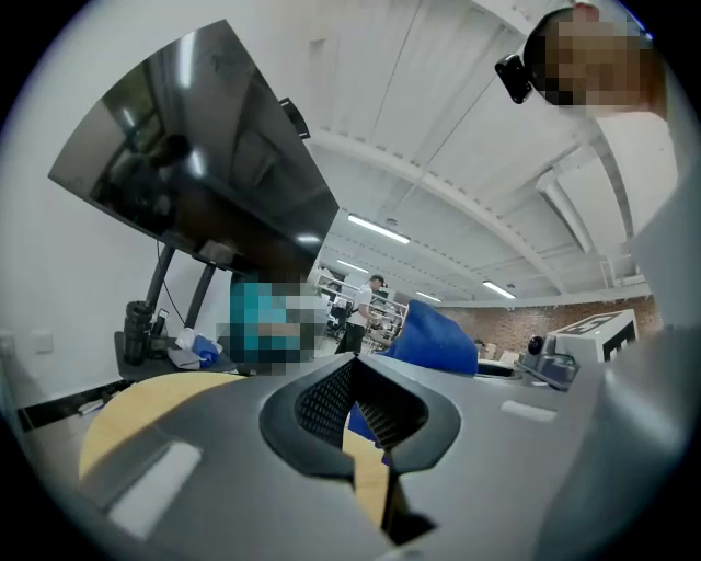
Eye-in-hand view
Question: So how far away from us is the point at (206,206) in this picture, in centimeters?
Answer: 42.4 cm.

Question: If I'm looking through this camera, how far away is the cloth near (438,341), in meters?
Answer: 0.110 m.

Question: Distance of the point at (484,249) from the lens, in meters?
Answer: 2.683 m.

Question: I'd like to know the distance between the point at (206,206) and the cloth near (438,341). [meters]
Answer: 0.696 m.

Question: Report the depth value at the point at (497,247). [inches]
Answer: 95.9 in.

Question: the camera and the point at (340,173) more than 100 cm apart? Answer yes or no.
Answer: Yes.

